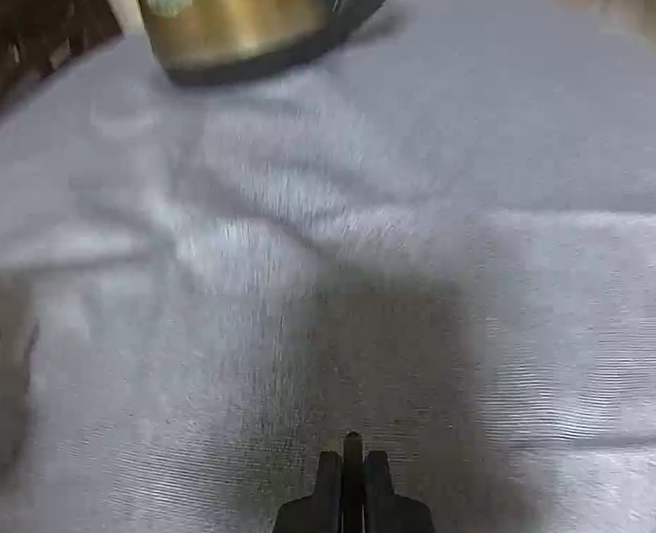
Q1. The surface at column 70, row 133 is how far from the surface at column 647, row 365, in cm?
A1. around 45.8 centimetres

Q2. From the camera, how far is the surface at column 96, row 83, in cm?
A2. around 39.6 centimetres

Q3. camera to the surface at column 195, row 92 distance pls
(in cm)
A3. around 32.7 centimetres

Q4. At what distance from the camera does the surface at column 440, row 366 appear, in cm?
A4. around 17.0 centimetres

Q5. What's the camera depth reading for the surface at column 70, row 133, in cm?
A5. around 34.1 centimetres

Q6. How far is the surface at column 480, row 436 from where the picture was taken, in cm?
A6. around 15.1 centimetres

